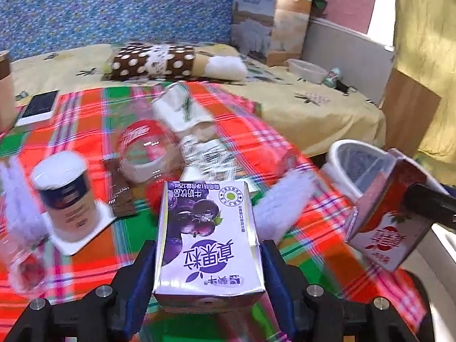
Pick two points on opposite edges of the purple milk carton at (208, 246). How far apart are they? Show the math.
Real size ≈ 5.0 cm
Endpoints: (157, 247), (259, 246)
Size in pixels = sqrt((259 - 157)^2 + (247 - 246)^2) = 102 px
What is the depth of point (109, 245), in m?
0.182
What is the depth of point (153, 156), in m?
0.214
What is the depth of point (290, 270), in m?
0.089
